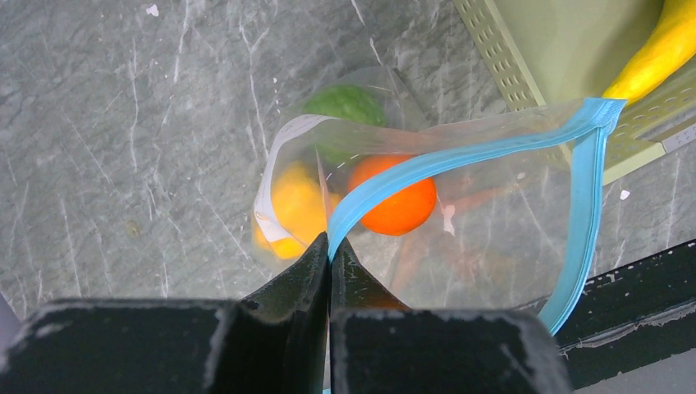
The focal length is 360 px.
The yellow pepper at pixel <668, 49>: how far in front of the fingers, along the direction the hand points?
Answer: 18.4 centimetres.
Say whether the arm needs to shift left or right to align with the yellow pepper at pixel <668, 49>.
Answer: Right.
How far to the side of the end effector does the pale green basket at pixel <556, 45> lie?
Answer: Right by 20.1 centimetres.
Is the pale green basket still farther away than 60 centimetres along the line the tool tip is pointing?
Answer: No.
